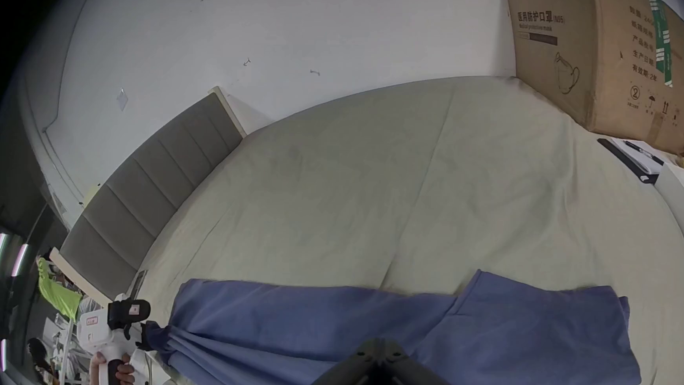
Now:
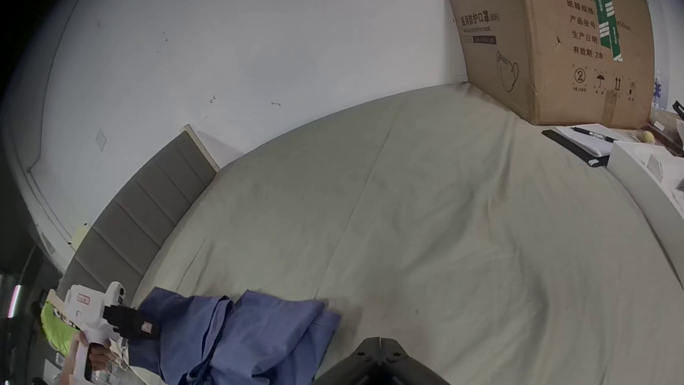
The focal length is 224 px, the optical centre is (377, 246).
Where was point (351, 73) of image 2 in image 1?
[399, 51]
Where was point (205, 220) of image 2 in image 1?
[232, 184]
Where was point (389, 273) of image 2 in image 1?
[473, 257]
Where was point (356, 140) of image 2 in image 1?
[410, 117]
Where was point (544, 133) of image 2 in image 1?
[599, 141]
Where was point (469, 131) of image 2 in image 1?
[531, 125]
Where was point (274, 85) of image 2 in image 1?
[315, 54]
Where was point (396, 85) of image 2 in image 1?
[444, 70]
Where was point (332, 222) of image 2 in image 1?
[397, 195]
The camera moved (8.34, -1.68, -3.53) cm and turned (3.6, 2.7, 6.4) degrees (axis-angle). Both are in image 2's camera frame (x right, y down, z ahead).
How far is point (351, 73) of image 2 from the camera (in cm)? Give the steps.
In image 1: (399, 51)
Lens distortion: too large to triangulate
Depth by eye ≈ 81.9 cm
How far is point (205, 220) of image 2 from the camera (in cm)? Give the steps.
In image 1: (232, 184)
Lens distortion: too large to triangulate
Depth by eye ≈ 62.8 cm
